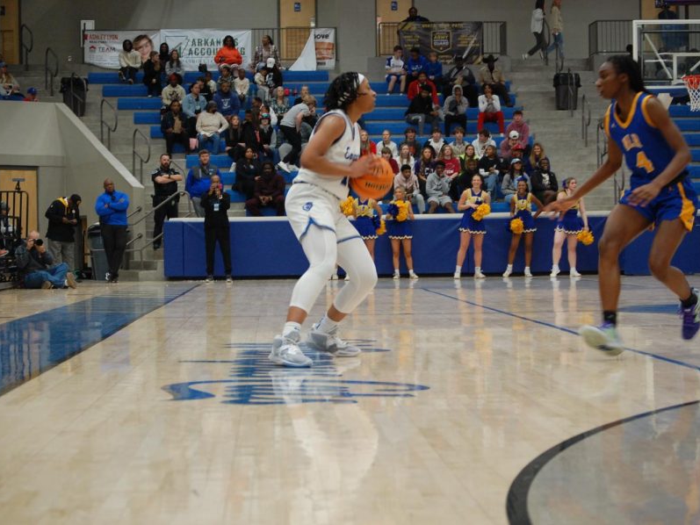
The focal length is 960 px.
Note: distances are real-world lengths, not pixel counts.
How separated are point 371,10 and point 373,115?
6527 millimetres

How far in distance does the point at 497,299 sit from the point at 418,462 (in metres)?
8.03

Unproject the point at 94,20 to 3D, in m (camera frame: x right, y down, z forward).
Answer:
(-7.43, -7.03, 27.93)

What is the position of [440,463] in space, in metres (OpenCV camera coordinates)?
(0.30, 0.66, 3.17)

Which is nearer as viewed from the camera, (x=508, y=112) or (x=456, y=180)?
(x=456, y=180)

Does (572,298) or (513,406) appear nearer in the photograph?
(513,406)

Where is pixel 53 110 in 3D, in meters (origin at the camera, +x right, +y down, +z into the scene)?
(-6.91, -3.55, 22.39)

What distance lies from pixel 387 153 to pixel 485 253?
8.94ft

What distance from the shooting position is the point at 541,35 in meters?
27.1

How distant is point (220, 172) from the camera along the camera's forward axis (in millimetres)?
19799

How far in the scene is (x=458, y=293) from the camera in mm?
12484

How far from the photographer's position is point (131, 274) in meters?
18.4

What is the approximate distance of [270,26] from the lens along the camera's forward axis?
28239mm

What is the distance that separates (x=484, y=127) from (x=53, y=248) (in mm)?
9125

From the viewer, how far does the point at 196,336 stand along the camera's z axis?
287 inches

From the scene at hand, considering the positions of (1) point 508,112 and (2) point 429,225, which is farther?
(1) point 508,112

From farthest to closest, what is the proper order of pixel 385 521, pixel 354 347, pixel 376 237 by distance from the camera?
pixel 376 237, pixel 354 347, pixel 385 521

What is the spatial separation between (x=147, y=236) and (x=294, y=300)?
14.6m

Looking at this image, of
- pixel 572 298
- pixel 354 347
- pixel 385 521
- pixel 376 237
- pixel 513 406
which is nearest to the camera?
pixel 385 521

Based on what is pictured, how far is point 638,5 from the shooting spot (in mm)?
28934

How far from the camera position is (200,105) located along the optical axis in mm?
21874

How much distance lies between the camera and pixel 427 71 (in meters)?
24.0

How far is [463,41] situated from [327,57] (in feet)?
12.8
